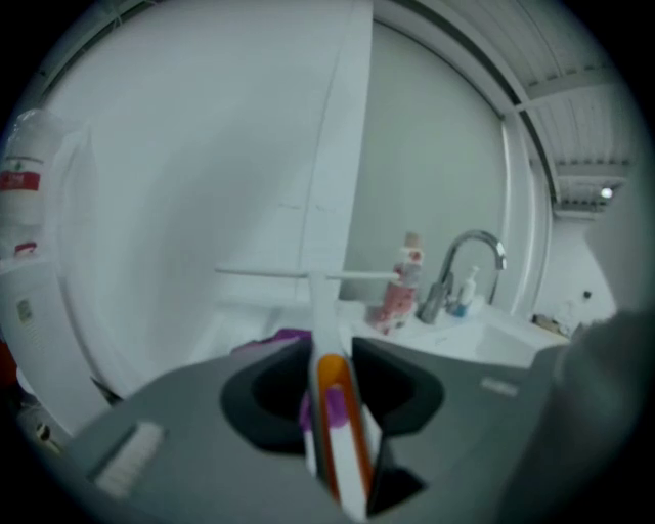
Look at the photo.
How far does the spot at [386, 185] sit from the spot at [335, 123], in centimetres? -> 27.5 cm
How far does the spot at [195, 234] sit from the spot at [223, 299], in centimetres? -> 14.0 cm
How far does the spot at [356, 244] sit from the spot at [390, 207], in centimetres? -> 17.9 cm
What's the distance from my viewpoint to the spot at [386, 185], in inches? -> 18.6 in
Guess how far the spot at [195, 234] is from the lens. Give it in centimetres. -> 24.4 cm
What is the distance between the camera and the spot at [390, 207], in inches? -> 19.2 in
